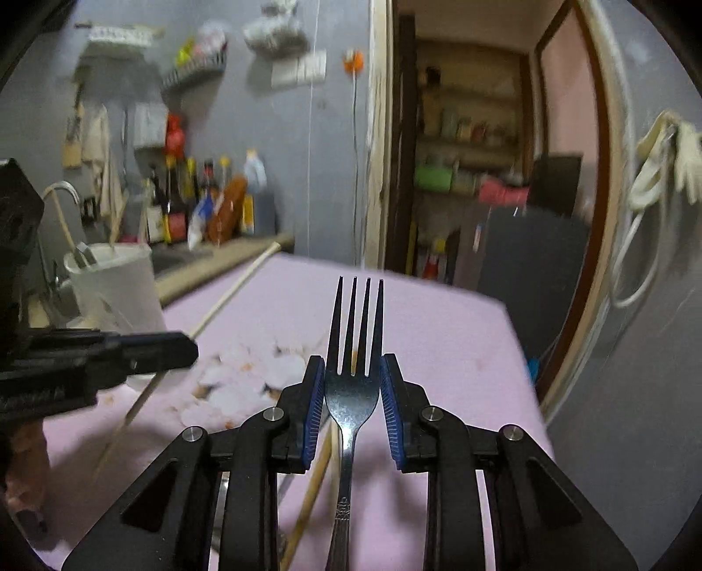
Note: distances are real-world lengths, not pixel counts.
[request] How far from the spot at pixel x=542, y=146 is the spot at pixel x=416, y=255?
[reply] 1.20 metres
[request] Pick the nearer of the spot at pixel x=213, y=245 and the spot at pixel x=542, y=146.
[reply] the spot at pixel x=213, y=245
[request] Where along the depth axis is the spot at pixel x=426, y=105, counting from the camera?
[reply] 1.52 metres
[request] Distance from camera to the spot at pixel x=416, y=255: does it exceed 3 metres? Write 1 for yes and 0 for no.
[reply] 0
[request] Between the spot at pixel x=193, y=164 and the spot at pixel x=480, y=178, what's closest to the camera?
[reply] the spot at pixel x=193, y=164
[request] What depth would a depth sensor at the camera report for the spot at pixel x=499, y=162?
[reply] 1.51 metres
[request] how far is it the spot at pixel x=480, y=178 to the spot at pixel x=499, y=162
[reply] 0.23 metres
